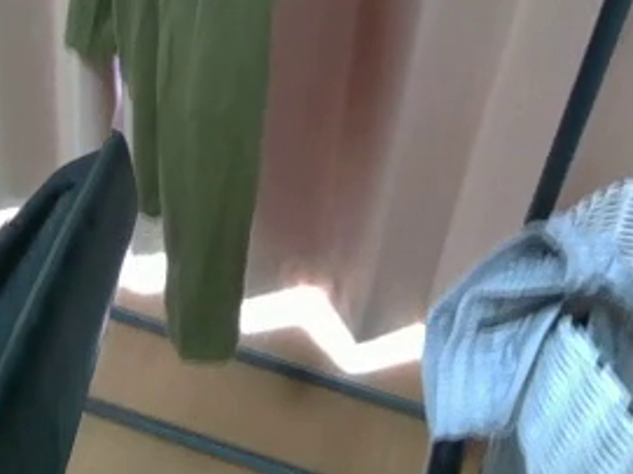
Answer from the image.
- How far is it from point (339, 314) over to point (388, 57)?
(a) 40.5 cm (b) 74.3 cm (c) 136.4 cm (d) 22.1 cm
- (a)
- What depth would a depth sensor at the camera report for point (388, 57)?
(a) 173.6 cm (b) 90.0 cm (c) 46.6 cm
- (b)
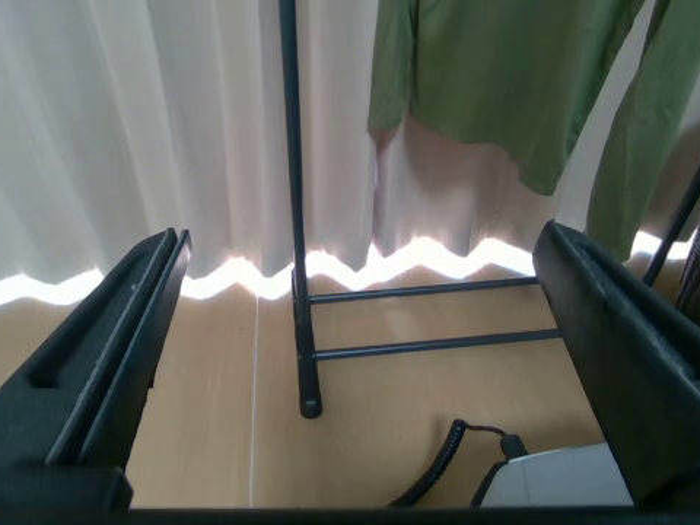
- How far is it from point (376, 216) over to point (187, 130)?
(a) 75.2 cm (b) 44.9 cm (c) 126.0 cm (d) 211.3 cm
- (b)
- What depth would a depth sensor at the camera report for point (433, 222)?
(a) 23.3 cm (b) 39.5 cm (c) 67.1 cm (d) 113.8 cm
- (d)
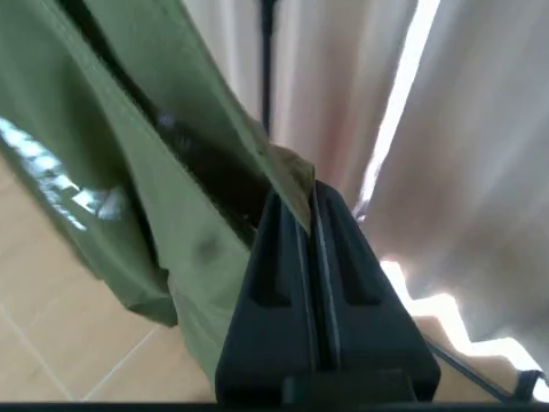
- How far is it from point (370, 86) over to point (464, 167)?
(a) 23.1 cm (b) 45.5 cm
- (a)
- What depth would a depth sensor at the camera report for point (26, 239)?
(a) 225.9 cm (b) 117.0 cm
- (b)
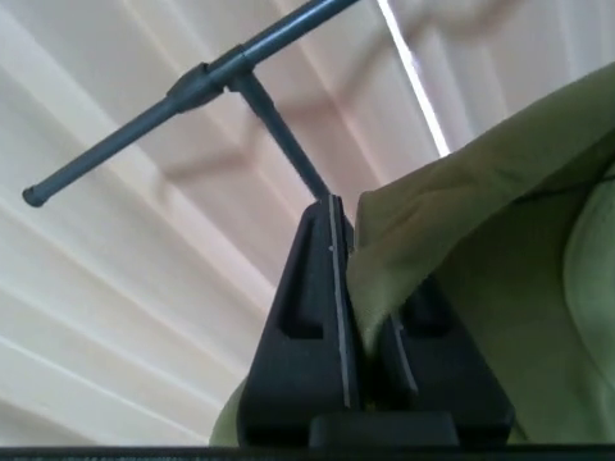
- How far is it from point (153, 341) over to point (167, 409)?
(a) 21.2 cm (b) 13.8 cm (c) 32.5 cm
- (c)
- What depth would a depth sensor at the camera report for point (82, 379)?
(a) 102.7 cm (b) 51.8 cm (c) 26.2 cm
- (a)
